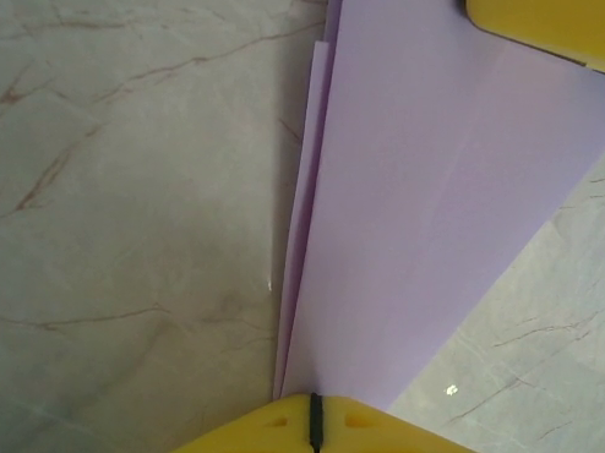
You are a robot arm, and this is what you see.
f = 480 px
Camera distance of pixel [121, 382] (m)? Around 0.071 m.
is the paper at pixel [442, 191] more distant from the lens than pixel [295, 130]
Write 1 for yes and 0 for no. 1
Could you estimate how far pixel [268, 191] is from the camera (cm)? The depth is 7.5 cm.
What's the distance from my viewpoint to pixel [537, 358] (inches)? It's about 5.3 in away.
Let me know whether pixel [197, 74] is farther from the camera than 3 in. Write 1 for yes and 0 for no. 0
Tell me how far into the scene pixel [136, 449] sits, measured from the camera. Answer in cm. It's 7.5 cm away.
